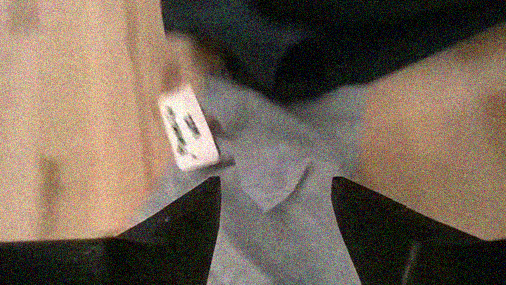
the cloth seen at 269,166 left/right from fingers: left 0.003 m
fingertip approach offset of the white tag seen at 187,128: 0.072 m
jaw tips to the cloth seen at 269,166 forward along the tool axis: 0.049 m
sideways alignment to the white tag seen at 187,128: left 0.058 m
